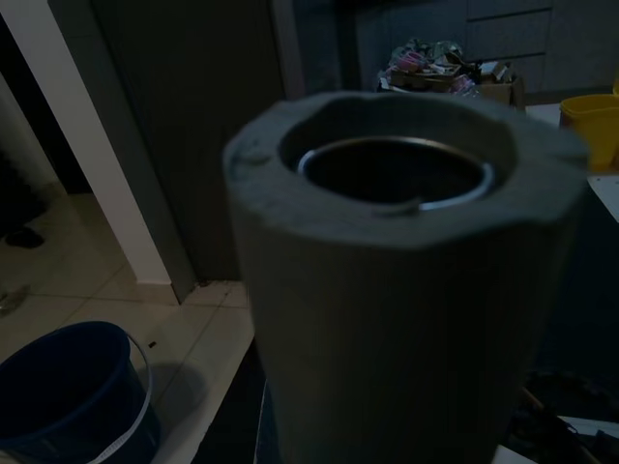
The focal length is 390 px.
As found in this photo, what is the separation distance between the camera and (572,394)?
700 millimetres

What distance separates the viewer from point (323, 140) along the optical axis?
0.081 m

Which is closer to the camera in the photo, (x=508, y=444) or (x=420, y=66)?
(x=508, y=444)

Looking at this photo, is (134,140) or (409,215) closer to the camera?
(409,215)

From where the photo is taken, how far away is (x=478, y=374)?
76 mm

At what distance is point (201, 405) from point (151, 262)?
423 millimetres

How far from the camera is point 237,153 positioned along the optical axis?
0.220ft

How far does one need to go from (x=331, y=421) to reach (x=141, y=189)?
1064 millimetres

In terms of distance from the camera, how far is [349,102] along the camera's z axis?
80 mm

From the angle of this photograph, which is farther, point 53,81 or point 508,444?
point 53,81

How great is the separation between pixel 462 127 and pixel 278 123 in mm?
35

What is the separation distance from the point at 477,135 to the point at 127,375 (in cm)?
85.3

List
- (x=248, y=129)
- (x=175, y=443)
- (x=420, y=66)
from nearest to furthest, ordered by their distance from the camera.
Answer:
(x=248, y=129), (x=175, y=443), (x=420, y=66)

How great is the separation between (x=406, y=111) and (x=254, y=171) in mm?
37

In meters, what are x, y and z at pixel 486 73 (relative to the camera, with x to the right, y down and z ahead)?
(0.761, -0.674, 1.726)

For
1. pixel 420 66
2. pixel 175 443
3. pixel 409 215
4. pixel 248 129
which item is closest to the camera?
pixel 409 215

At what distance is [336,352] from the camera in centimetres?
6.0

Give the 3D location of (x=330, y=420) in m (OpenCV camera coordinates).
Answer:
(0.003, 0.033, 0.068)

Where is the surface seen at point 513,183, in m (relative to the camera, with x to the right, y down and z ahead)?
(0.030, -0.007, 0.060)

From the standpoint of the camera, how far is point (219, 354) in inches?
38.70

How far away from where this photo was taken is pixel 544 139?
0.222 ft

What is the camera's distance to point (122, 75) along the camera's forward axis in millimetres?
944

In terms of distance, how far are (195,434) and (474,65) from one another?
1.784 meters
